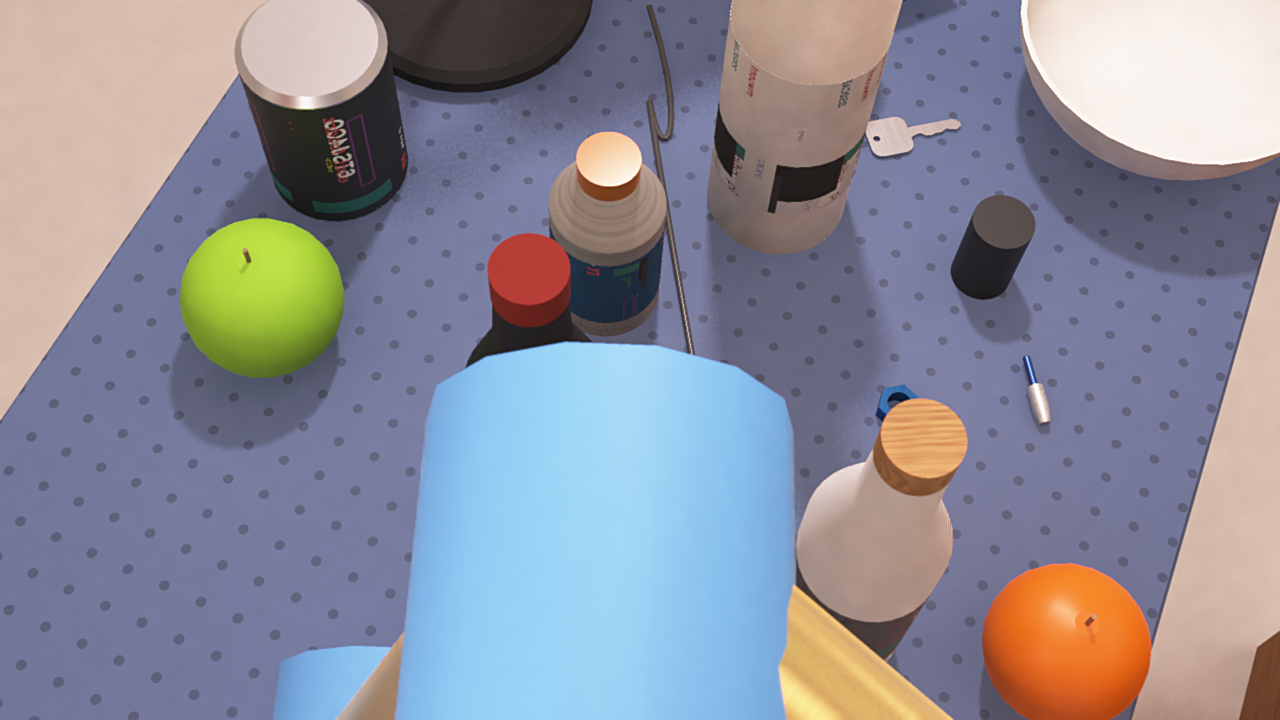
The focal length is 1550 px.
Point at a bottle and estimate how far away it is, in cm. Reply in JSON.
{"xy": [884, 527], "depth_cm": 57.3}
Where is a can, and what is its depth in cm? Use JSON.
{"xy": [324, 105], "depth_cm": 74.1}
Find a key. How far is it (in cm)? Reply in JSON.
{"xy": [901, 135], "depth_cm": 87.0}
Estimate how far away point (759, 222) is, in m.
0.812
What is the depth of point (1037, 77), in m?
0.824
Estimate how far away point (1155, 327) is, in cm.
82.4
